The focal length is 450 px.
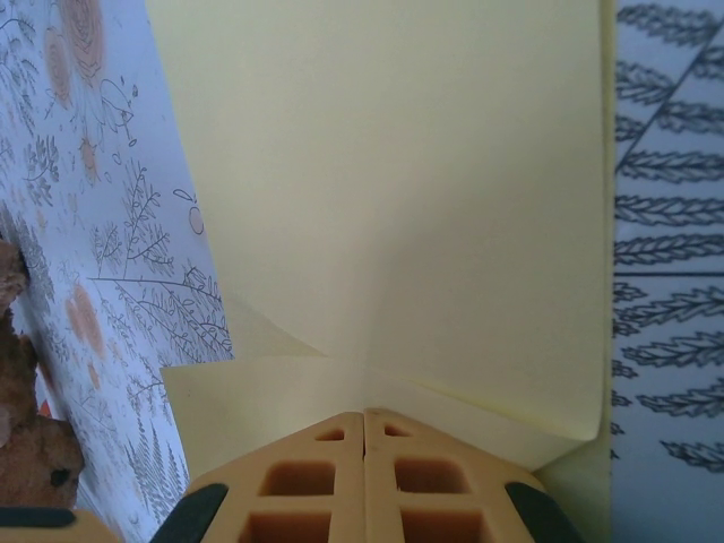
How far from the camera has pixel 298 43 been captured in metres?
0.080

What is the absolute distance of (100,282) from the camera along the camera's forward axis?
218mm

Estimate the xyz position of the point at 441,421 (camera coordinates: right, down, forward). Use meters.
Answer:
(0.014, 0.027, 0.079)

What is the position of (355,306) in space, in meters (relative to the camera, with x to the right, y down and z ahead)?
(-0.001, 0.007, 0.087)

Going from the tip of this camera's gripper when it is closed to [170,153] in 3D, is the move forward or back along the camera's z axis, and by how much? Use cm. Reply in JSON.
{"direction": "forward", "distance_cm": 3.4}

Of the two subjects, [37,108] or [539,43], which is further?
[37,108]

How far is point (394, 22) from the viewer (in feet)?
0.212

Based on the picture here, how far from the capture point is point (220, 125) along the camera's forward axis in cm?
10.4

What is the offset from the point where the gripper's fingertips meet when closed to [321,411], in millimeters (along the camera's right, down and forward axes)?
(-10, -1, 12)

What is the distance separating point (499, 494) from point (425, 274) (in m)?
0.034

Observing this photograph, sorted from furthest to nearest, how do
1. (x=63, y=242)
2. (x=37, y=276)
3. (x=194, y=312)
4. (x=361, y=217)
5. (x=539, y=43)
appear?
1. (x=37, y=276)
2. (x=63, y=242)
3. (x=194, y=312)
4. (x=361, y=217)
5. (x=539, y=43)

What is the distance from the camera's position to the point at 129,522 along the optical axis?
35.1cm

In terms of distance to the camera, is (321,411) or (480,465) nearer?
(480,465)

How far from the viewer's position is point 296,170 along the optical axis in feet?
0.291

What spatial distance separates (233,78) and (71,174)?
0.152 m

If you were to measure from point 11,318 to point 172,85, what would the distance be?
449mm

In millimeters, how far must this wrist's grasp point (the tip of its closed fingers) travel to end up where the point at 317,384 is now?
17

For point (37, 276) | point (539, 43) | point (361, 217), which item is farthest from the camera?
point (37, 276)

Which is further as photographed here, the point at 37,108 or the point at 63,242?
the point at 63,242

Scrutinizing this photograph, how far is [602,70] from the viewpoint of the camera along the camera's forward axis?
0.158 feet

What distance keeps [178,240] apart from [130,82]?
0.162 feet

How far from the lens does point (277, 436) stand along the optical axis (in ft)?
0.406

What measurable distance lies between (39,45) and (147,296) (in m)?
0.119

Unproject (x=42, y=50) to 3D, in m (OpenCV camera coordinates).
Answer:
(-0.135, -0.093, 0.186)

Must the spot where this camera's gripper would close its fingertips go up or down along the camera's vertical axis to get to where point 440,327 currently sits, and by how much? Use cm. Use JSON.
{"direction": "up", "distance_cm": 2.5}

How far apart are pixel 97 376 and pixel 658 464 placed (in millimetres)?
312

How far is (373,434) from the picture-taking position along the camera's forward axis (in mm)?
79
